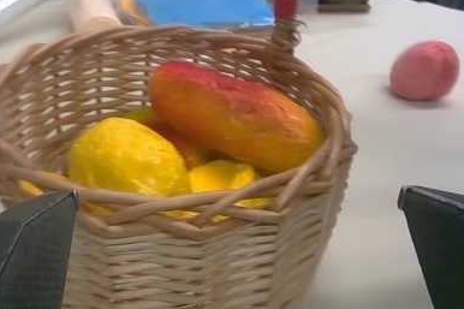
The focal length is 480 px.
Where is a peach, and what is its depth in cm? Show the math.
Position in the image: (426, 71)
Opposite edges: (424, 41), (424, 101)
Span in pixels = 101 − 41 = 60 px
True span ≈ 6.0 cm
Distance from the camera = focal length × true span / span in pixels = 480 × 6.0 / 60 = 48.0 cm
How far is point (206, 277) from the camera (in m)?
0.196
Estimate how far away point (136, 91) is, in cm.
34.4
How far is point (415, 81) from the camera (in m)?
0.474
